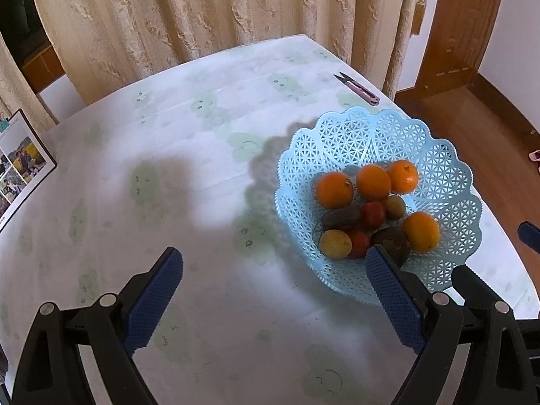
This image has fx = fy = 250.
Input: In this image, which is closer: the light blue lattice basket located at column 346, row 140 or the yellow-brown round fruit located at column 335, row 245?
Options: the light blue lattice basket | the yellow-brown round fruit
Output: the yellow-brown round fruit
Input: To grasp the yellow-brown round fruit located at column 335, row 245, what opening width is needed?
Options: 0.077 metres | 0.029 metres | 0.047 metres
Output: 0.029 metres
